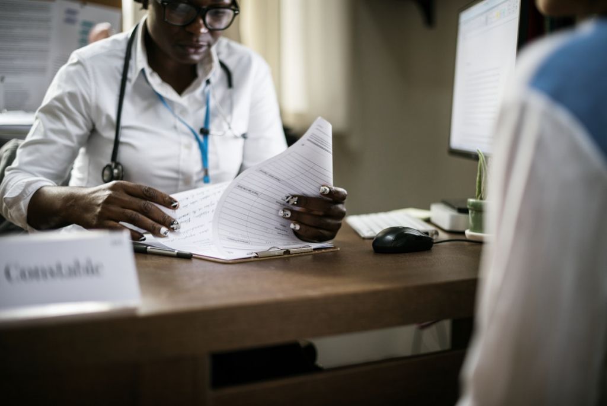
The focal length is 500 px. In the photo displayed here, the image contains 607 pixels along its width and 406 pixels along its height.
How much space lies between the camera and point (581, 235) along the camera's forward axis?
0.40 metres

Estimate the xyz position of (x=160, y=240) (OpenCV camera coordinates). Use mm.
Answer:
(-239, 63, 844)

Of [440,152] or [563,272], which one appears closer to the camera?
[563,272]

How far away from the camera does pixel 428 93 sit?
1896 millimetres

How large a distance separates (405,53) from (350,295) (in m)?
1.61

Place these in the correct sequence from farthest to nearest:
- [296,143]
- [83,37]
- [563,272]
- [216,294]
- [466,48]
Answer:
1. [83,37]
2. [466,48]
3. [296,143]
4. [216,294]
5. [563,272]

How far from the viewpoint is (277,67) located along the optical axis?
6.54 ft

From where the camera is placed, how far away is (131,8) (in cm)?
176

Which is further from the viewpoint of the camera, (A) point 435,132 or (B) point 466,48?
(A) point 435,132

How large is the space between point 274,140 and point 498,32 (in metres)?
0.63

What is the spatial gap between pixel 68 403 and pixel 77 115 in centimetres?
76

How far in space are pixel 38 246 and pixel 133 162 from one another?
0.65 meters

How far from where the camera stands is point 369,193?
6.93 ft

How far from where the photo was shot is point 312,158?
2.59 ft

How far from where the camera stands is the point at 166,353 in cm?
53

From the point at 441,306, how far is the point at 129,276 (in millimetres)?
382

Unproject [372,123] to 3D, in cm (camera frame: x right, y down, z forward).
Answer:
(28, -32, 205)

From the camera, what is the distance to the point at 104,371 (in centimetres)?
53

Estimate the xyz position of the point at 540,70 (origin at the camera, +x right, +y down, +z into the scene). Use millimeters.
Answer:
(184, -103, 393)

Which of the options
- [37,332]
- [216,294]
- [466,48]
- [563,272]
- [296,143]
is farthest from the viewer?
[466,48]

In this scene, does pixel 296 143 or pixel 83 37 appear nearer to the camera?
pixel 296 143

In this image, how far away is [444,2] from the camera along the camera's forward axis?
1745mm

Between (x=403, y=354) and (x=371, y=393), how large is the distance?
1310 millimetres
